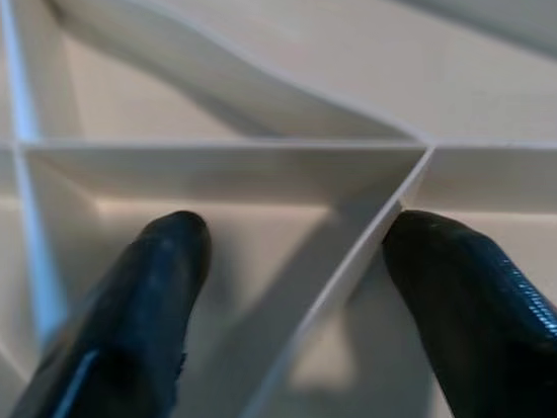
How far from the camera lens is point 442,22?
12.0cm

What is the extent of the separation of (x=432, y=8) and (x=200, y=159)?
0.084 m

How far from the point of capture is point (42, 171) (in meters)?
0.104

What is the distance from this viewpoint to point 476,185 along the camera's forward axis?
0.314 feet

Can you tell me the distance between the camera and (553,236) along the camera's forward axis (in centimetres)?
10.6

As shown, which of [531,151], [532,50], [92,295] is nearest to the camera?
[92,295]

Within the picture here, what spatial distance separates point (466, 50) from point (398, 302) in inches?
2.91

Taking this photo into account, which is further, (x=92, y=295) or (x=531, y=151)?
(x=531, y=151)

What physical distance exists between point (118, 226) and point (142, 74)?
0.160 feet

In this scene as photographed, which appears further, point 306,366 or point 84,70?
point 84,70

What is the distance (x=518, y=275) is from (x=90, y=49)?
136mm

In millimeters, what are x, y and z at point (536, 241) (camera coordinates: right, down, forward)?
(65, 8, 105)

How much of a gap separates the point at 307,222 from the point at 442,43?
0.066 metres

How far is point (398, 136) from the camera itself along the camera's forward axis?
98mm

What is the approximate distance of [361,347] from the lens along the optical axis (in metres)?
0.096

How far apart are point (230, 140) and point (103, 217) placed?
0.043m

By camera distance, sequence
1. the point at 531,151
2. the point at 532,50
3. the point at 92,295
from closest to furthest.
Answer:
1. the point at 92,295
2. the point at 531,151
3. the point at 532,50

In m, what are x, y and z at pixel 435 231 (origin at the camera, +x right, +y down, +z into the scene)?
(0.030, 0.004, 0.081)

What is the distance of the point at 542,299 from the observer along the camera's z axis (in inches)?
2.58

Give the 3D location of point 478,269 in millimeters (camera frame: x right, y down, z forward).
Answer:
(33, 10, 69)

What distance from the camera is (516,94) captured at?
110mm

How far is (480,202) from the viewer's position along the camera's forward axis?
4.00 inches

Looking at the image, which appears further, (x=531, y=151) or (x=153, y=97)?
(x=153, y=97)
